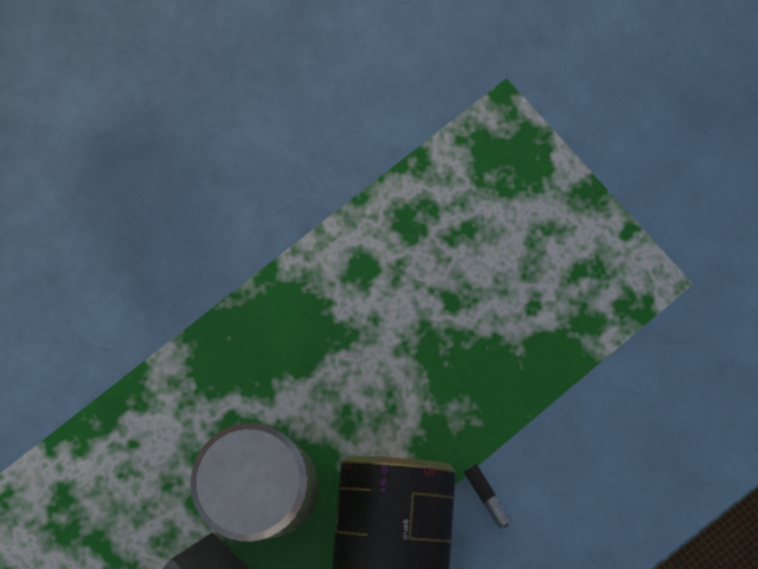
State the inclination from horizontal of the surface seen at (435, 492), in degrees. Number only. 40
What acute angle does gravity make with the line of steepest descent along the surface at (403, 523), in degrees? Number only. 82
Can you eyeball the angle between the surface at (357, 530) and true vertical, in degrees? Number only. 52
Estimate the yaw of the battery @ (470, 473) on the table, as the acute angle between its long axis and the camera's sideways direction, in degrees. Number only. 58
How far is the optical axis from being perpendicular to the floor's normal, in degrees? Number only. 77
